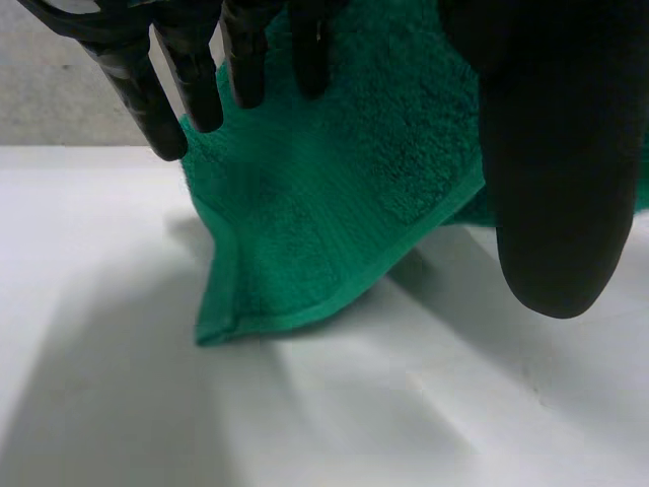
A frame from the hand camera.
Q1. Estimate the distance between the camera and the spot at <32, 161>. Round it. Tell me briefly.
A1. It's 48 cm away.

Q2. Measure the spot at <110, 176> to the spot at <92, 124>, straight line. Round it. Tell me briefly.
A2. Looks like 13 cm.

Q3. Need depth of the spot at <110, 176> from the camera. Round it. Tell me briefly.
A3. 48 cm from the camera.

